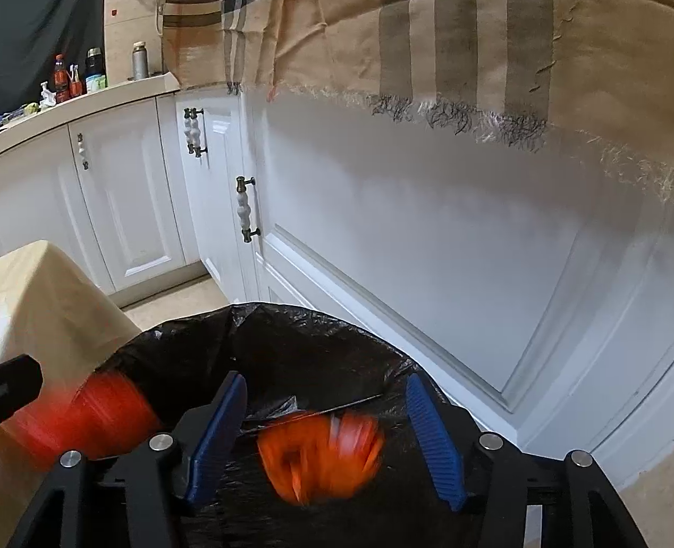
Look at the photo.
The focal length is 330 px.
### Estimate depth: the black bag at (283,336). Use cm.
approximately 26 centimetres

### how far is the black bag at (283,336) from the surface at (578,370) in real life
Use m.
approximately 0.23 metres

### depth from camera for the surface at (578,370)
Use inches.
approximately 7 inches

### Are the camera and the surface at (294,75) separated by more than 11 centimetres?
yes

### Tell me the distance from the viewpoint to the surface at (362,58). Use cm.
approximately 17 centimetres

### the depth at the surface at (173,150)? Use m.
approximately 0.91 metres

